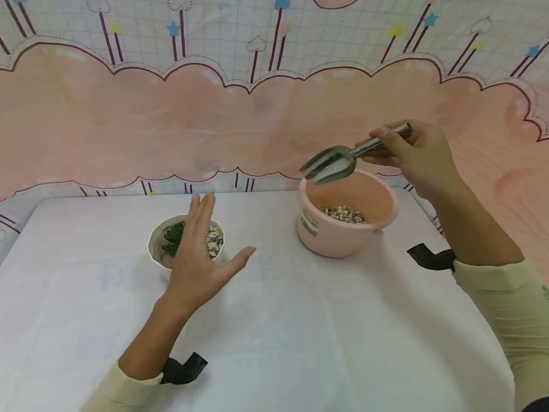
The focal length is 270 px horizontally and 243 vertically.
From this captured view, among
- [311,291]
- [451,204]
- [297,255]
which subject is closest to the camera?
[451,204]

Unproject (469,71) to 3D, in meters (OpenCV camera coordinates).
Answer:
(0.364, -0.280, 0.551)

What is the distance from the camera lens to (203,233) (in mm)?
358

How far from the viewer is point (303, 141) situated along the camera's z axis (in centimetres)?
64.6

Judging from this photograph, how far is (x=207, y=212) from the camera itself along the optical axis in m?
0.373

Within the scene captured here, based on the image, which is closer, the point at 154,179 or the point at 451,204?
the point at 451,204

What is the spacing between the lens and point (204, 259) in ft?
1.103

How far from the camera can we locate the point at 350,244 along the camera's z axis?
59.0 centimetres

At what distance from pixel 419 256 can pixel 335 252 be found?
19.9 cm

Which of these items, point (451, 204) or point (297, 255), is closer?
point (451, 204)

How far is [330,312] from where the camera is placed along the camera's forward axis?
532mm

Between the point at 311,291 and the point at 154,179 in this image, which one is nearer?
the point at 311,291

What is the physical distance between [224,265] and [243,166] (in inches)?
14.91

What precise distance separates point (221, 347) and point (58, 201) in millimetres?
548

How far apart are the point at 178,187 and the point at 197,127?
21.0 centimetres

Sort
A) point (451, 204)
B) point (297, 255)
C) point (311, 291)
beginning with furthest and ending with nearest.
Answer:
point (297, 255) → point (311, 291) → point (451, 204)

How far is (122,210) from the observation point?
619 mm

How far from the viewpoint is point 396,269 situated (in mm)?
626

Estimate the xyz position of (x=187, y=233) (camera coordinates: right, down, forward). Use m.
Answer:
(-0.119, 0.041, 0.367)

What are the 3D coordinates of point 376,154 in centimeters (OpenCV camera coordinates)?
(15.8, -9.0, 44.5)

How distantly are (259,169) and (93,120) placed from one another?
0.373 m

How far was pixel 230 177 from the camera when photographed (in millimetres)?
695

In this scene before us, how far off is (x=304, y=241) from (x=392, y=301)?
216 millimetres
